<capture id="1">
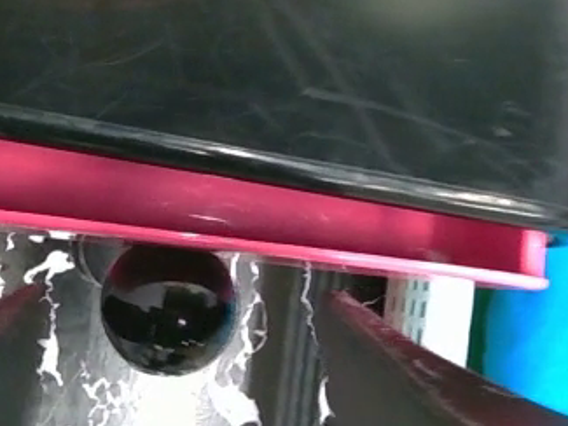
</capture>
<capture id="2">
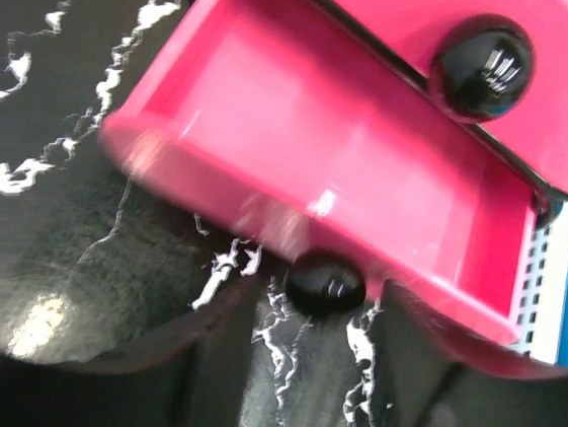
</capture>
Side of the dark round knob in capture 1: left.
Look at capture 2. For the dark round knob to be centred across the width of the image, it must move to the left.
